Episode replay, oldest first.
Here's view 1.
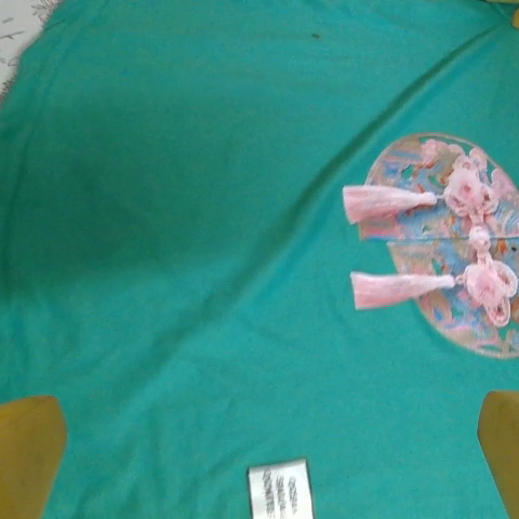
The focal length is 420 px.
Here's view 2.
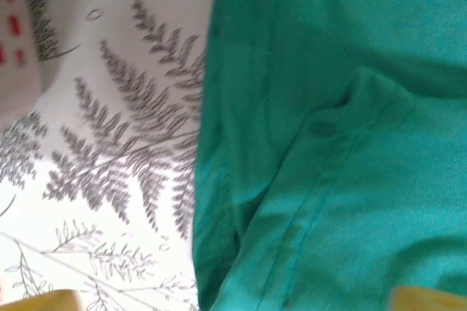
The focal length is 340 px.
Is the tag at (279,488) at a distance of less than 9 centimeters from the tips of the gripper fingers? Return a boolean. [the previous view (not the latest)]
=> false
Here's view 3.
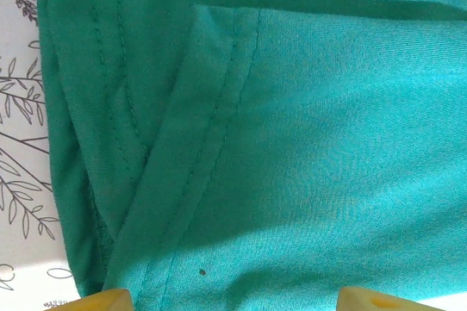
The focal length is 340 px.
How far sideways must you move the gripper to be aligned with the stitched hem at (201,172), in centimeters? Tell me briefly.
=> Something like 1.1 centimeters to the left.
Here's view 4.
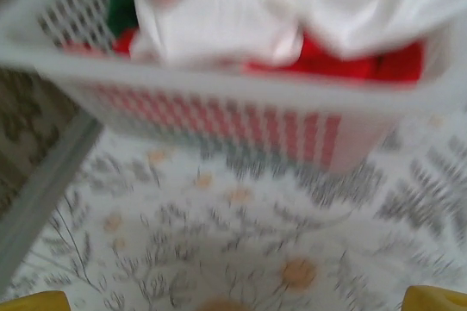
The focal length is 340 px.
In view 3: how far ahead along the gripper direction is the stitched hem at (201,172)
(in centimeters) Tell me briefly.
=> I'd say 3.2 centimeters.
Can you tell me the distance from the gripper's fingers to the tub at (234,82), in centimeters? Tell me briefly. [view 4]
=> About 9.6 centimeters.
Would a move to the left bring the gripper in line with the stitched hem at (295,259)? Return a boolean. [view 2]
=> false
